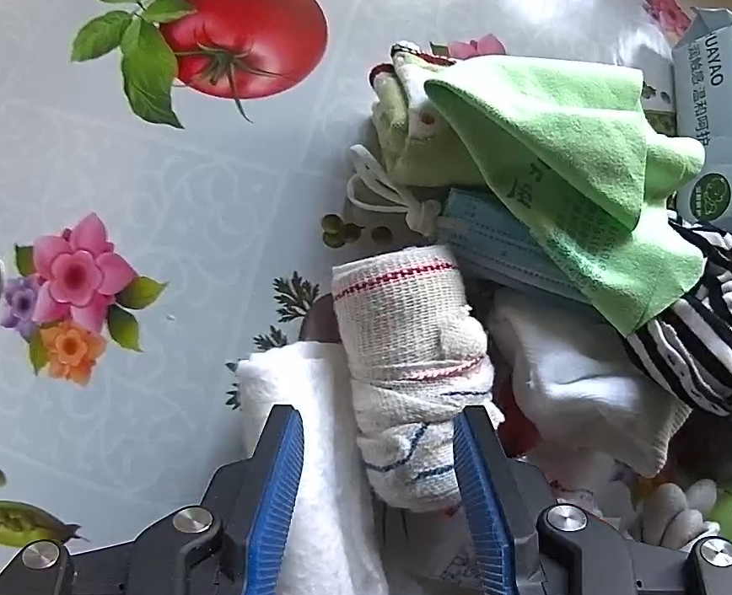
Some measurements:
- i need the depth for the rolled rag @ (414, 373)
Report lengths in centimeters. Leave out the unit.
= 14
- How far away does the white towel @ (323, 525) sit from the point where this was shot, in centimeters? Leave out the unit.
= 14
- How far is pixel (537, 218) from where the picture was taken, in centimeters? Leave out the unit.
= 15
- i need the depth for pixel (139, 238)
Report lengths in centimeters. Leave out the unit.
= 17
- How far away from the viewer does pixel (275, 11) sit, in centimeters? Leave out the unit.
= 19
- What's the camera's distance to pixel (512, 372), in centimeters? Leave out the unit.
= 17
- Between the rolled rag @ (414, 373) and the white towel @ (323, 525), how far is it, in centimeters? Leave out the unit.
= 5
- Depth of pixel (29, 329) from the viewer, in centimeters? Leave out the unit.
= 15
